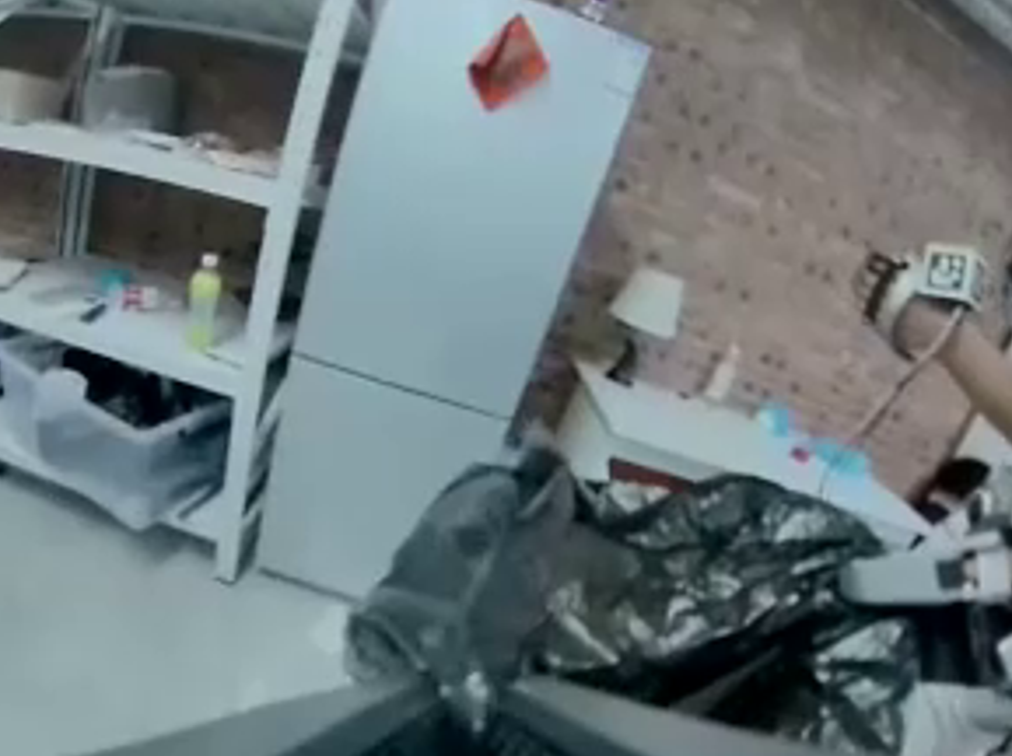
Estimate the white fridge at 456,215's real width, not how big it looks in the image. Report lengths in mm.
518 mm.

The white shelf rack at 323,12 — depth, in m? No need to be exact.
0.83 m.

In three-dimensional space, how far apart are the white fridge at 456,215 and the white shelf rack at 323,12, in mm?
474 mm.

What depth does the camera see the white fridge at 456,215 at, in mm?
1034 mm.

